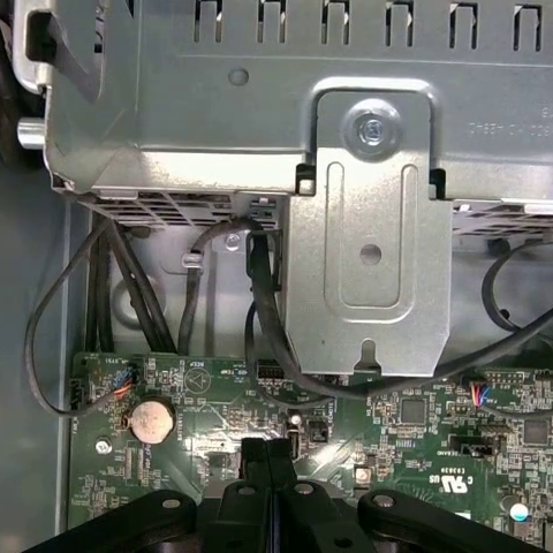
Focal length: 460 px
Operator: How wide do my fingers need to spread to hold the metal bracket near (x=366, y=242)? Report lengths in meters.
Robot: 0.048 meters
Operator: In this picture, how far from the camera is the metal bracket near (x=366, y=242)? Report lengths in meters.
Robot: 0.134 meters
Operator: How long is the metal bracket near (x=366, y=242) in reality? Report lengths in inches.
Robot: 3.1 inches
